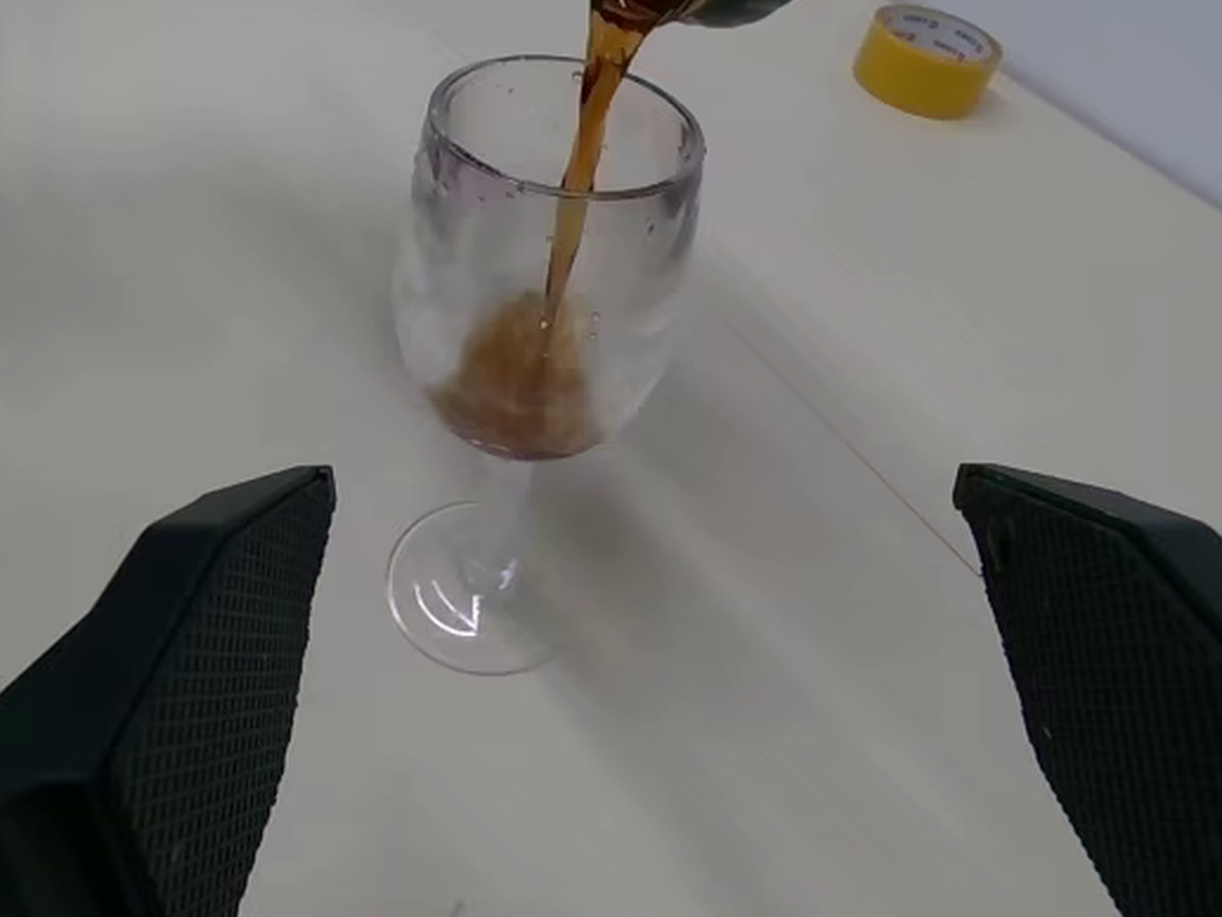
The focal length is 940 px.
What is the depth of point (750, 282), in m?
0.464
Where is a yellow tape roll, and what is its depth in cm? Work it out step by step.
Position in the image: (927, 62)
Opposite edges: (868, 36), (985, 88)
Size in the image = √((985 − 868)² + (88 − 36)²) = 128 px
Actual size ≈ 8.2 cm
Distance from the camera = focal length × actual size ÷ size in the image = 940 × 8.2 ÷ 128 = 60.2 cm
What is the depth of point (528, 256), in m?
0.183
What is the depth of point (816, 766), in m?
0.297
